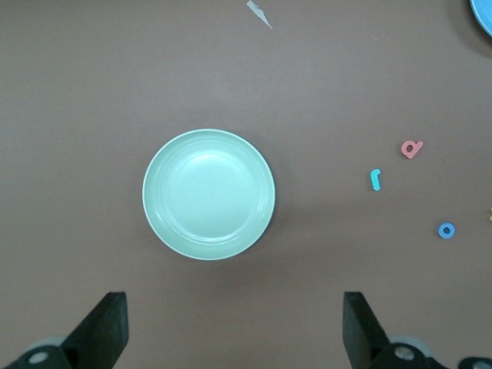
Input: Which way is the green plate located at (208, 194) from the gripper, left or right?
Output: Left
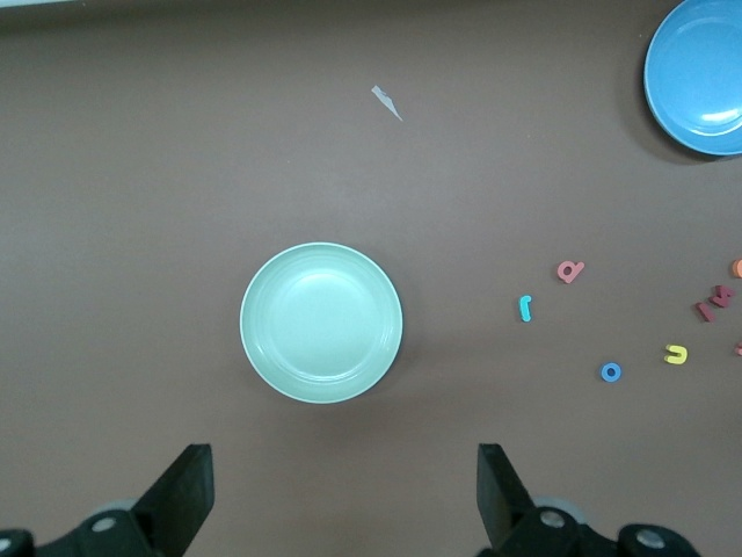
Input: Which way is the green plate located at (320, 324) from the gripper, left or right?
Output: Left
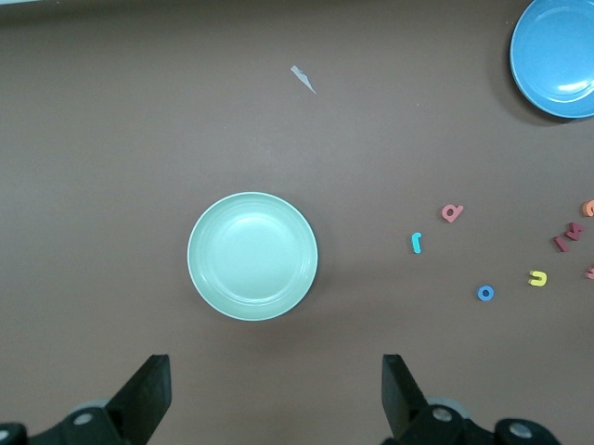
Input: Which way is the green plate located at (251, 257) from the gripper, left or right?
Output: Left
